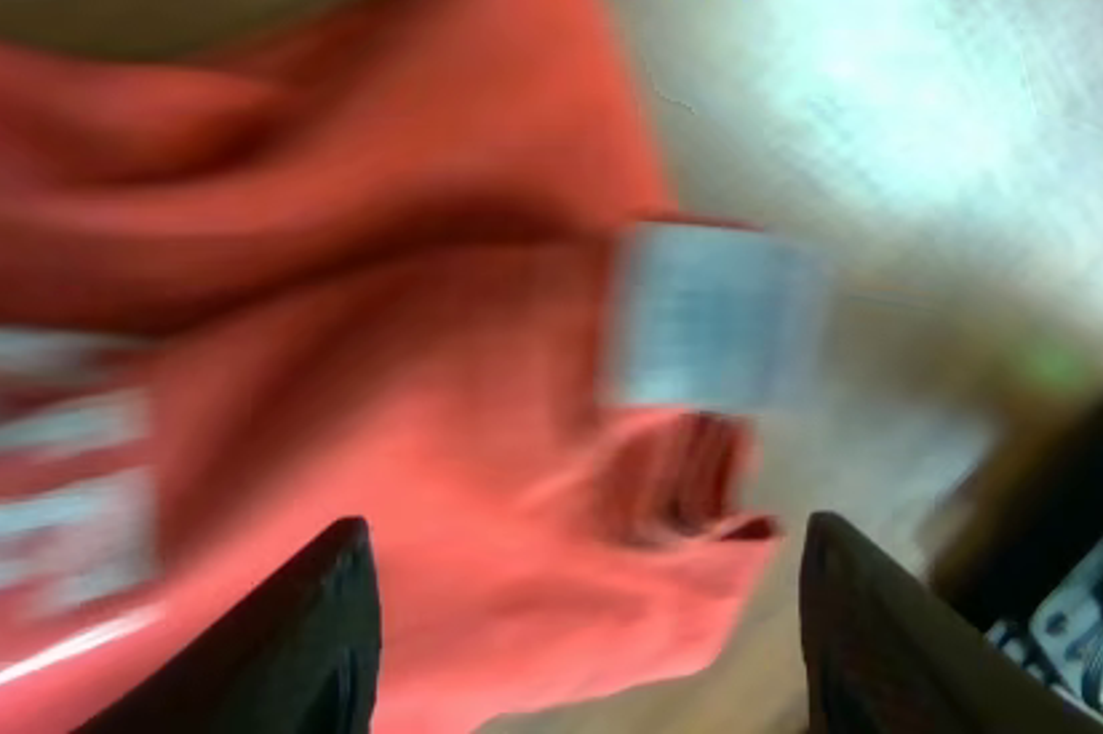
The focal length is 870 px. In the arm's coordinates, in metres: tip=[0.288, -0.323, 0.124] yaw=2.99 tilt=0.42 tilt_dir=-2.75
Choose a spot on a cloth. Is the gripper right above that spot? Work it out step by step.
Cloth: at (335, 204)
Going straight down, the gripper lands at: (439, 328)
Gap right in the image ≈ -0.017 m
Gap up in the image ≈ 0.023 m
Image right, in the arm's axes = (cos(yaw), sin(yaw)) = (cos(2.99), sin(2.99)) = (-0.989, 0.151)
Image up, in the arm's axes = (-sin(yaw), cos(yaw)) = (-0.151, -0.989)
Move = gap right * image right + gap up * image up = -0.017 * (-0.989, 0.151) + 0.023 * (-0.151, -0.989) = (0.013, -0.025) m
New position = tip + move = (0.288, -0.323) + (0.013, -0.025) = (0.301, -0.348) m
Length of the move = sqrt(0.013^2 + (-0.025)^2) = 0.028 m
Lined up (within 0.02 m)? 0.028 >= 0.02, so no
